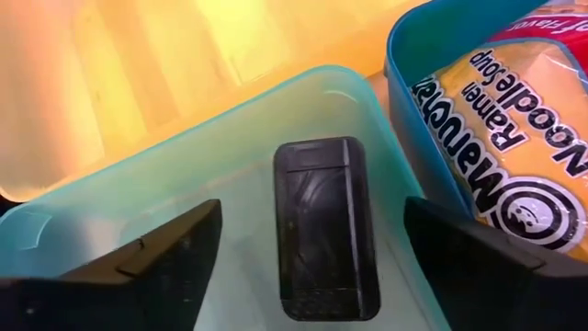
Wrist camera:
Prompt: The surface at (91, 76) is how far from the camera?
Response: Approximately 23.3 cm

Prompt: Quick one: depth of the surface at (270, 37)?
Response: Approximately 20.8 cm

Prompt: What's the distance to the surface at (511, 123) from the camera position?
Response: Approximately 9.5 cm

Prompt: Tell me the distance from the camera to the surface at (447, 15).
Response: Approximately 12.3 cm

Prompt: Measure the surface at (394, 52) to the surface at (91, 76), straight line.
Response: Approximately 22.8 cm

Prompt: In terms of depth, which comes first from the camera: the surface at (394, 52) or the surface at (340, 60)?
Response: The surface at (394, 52)

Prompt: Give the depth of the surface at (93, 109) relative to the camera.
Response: Approximately 22.7 cm

